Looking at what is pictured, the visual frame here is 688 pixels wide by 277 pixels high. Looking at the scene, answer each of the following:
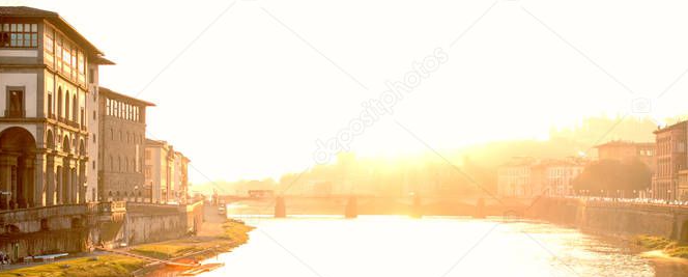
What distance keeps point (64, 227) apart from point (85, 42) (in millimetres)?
19227

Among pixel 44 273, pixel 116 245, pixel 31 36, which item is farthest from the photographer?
pixel 116 245

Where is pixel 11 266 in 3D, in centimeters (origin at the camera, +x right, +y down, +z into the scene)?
(-1908, 732, 5225)

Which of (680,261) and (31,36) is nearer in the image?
(31,36)

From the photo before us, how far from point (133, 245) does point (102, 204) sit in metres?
9.35

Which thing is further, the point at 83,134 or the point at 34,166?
the point at 83,134

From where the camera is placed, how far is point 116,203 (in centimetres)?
7371

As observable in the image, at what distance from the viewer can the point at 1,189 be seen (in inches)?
2472

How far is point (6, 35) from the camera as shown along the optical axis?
6289cm

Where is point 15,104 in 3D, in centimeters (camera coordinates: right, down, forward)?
(-2267, -236, 6296)

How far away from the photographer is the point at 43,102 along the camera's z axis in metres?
62.5

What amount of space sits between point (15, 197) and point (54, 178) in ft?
11.5

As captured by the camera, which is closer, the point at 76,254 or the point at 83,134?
the point at 76,254

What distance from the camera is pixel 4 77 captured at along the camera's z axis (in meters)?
62.6

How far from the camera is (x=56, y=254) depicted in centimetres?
6003

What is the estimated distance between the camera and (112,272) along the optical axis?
5825 centimetres

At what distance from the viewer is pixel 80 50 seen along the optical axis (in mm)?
77518

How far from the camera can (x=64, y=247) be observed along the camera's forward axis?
63275 mm

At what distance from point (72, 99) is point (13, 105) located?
10.6m

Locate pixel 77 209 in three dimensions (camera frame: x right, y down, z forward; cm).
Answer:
(-1900, 501, 6494)

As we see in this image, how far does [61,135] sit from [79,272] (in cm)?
1845

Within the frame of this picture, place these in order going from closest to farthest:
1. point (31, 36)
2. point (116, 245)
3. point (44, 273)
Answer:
point (44, 273) → point (31, 36) → point (116, 245)

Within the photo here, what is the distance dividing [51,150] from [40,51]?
7345mm
